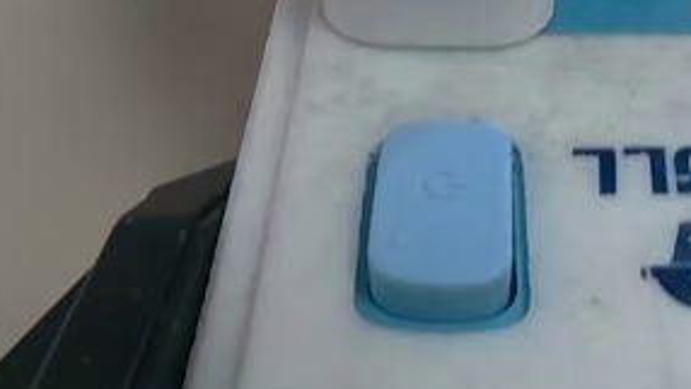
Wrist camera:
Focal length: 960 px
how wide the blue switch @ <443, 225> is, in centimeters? About 1.3cm, judging by the image.
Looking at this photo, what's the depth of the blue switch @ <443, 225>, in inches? Somewhere near 2.8in.
